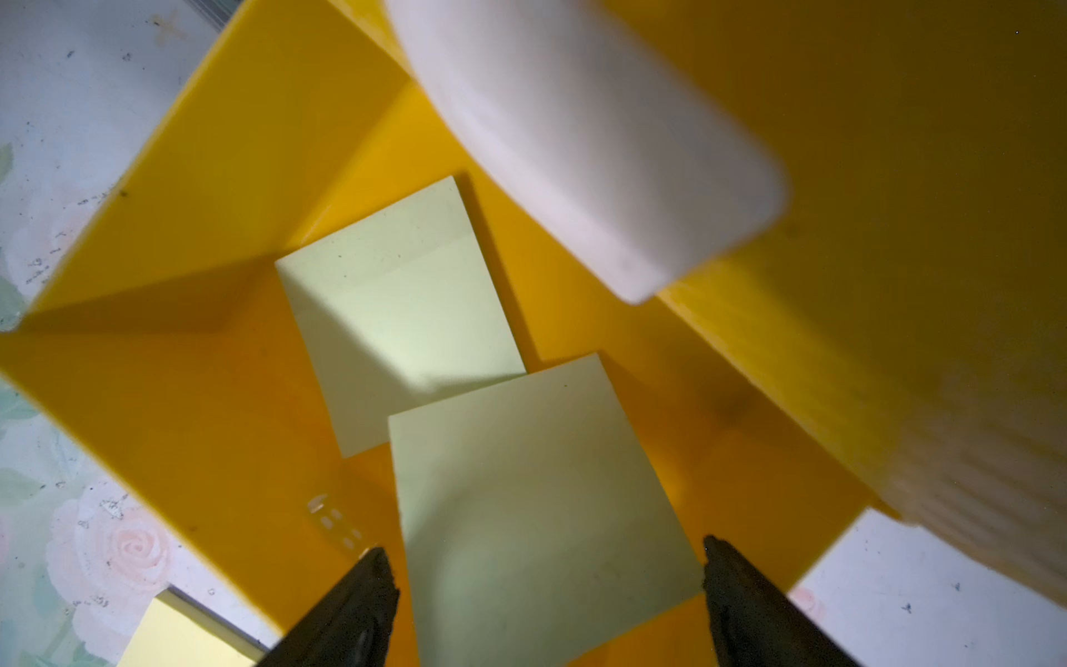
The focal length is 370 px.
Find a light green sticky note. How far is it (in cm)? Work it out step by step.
Position in the image: (402, 323)
Opposite edges: (307, 351), (492, 282)
Span in the image = sqrt((492 - 307)^2 + (351 - 282)^2) = 197 px
Physical span: about 8.5 cm
Distance = focal length * physical span / span in the image = 370 * 8.5 / 197 = 16.0 cm
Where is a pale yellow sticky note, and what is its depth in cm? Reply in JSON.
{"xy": [179, 637], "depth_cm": 22.8}
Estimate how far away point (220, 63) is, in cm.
9.6
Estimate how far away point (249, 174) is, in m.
0.123
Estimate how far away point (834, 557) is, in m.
0.226
